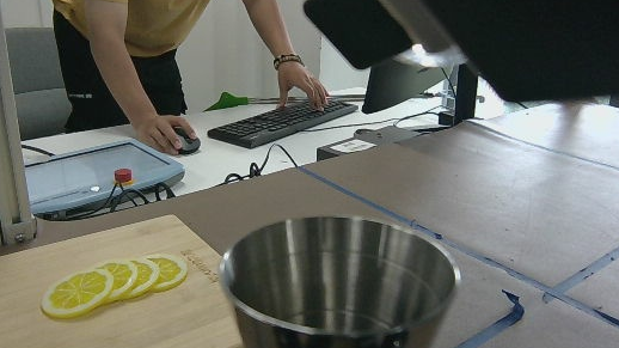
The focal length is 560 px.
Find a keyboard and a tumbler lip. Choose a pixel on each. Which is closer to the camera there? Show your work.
Keyboard: at (250, 132), depth ≈ 126.8 cm
Tumbler lip: at (255, 313), depth ≈ 12.3 cm
Comparison: 12.3 < 126.8
Closer: tumbler lip
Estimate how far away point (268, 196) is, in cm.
71.8
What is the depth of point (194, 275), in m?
0.503
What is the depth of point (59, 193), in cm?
89.8
